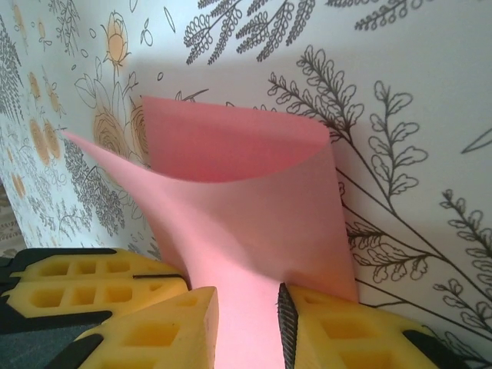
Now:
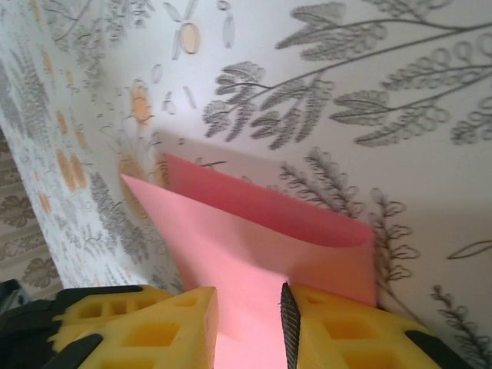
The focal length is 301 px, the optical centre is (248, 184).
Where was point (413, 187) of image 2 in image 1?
[422, 69]
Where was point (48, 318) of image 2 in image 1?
[6, 274]
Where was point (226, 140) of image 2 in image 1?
[209, 62]
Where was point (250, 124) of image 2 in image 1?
[236, 36]
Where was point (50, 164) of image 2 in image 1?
[23, 139]
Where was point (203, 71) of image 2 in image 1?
out of view
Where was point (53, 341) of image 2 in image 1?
[8, 296]
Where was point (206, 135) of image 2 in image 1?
[188, 61]
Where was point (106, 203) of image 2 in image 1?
[81, 171]
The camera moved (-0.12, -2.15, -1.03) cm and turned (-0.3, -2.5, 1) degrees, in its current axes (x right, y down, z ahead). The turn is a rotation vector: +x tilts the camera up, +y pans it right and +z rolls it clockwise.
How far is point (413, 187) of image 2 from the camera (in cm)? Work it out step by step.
Match in image 1: (422, 69)
Lens distortion: small
With the camera's turn undone = (422, 69) rotated by (0.3, 2.5, -1) degrees = (438, 61)
Disparity in y = 61 - 187 = -126 px
Pixels from centre = 61 - 184 = -123 px
Depth = (focal length · move down - pixels from centre · move ahead) / disparity = (301 · (-2.15) - (-123) · (-1.03)) / (-126) = (-647.15 - 126.69) / (-126) = -773.84 / (-126) = 6.1 cm
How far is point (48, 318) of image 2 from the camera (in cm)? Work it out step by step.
Match in image 1: (6, 274)
Lens distortion: small
With the camera's turn undone = (6, 274) rotated by (0.3, 2.5, -1) degrees = (29, 273)
Disparity in y = 273 - 318 = -45 px
Pixels from centre = 273 - 184 = 89 px
Depth = (focal length · move down - pixels from centre · move ahead) / disparity = (301 · (-2.15) - 89 · (-1.03)) / (-45) = (-647.15 - (-91.67)) / (-45) = -555.48 / (-45) = 12.3 cm
